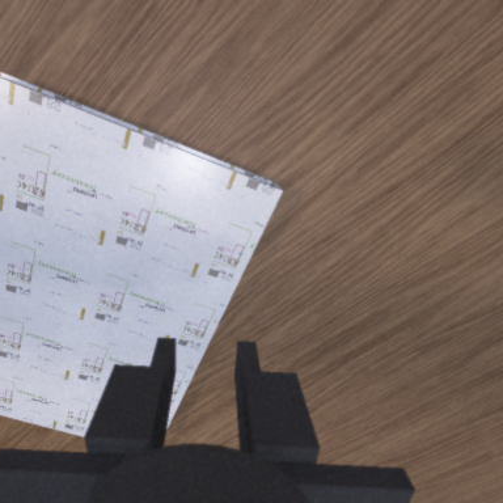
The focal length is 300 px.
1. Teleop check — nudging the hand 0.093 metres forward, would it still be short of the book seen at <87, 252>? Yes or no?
no
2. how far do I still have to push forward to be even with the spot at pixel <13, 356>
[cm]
Around 6.1 centimetres to go.
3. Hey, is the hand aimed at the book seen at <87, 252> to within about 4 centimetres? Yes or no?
no
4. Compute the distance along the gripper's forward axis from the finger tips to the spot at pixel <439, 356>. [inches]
3.4 inches more.
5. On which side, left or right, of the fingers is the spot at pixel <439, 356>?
right
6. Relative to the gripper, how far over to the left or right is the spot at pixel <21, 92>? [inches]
Estimate: 3.6 inches left.
